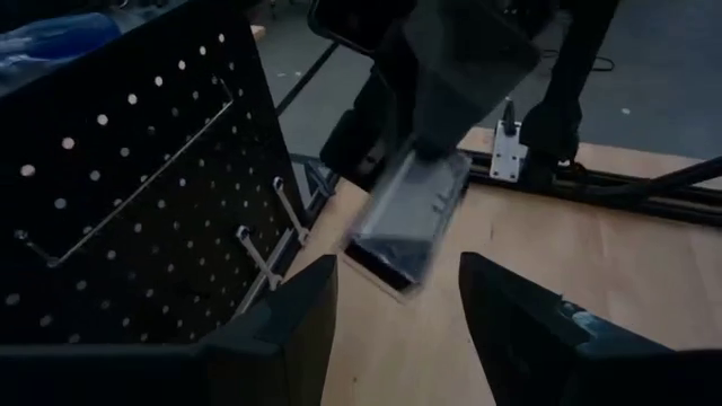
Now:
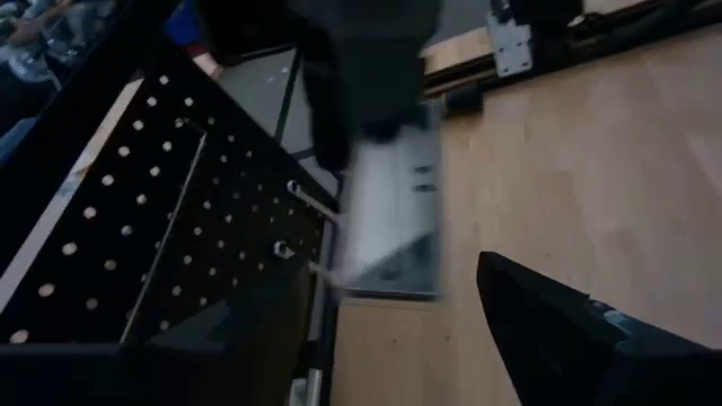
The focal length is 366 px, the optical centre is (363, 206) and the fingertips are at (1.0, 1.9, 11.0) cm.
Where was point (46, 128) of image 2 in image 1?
[122, 43]
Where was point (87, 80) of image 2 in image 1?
[174, 21]
